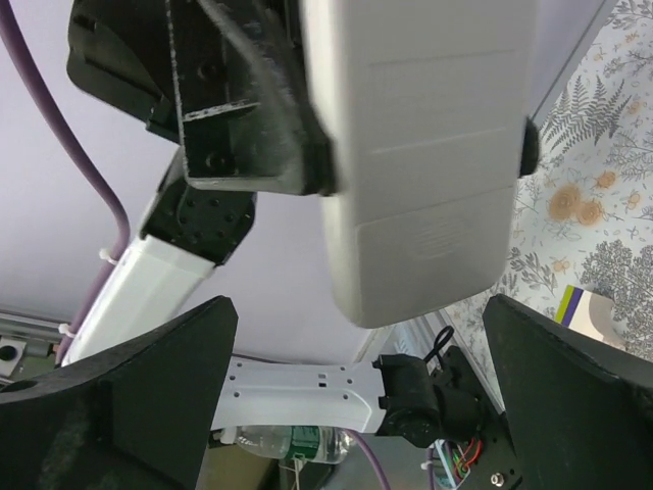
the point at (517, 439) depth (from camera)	11.5 cm.
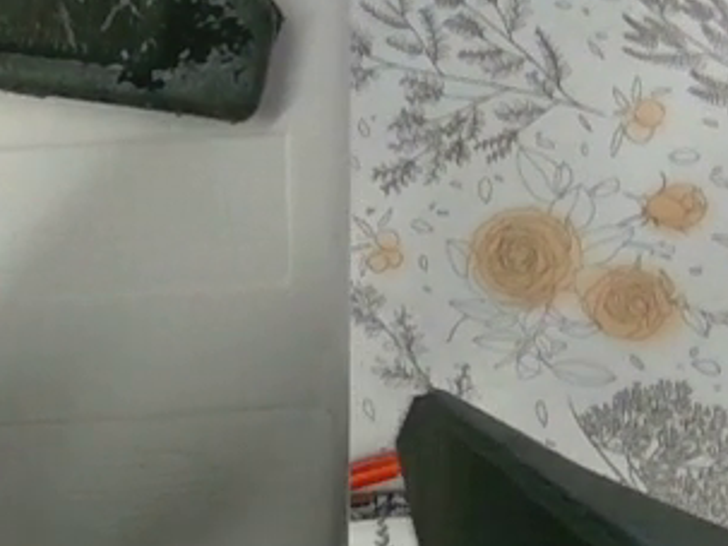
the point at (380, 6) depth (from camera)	46.1 cm.
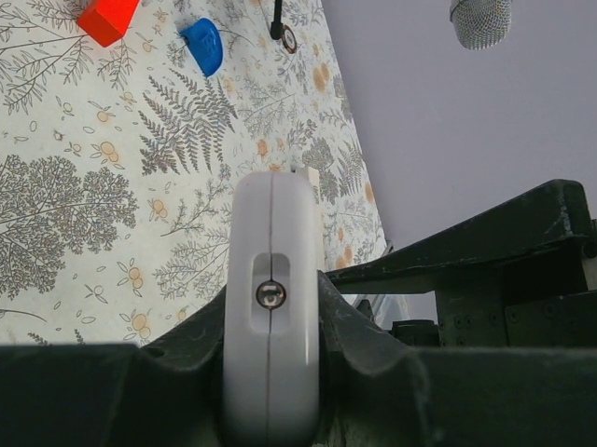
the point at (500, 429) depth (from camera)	3.0 cm.
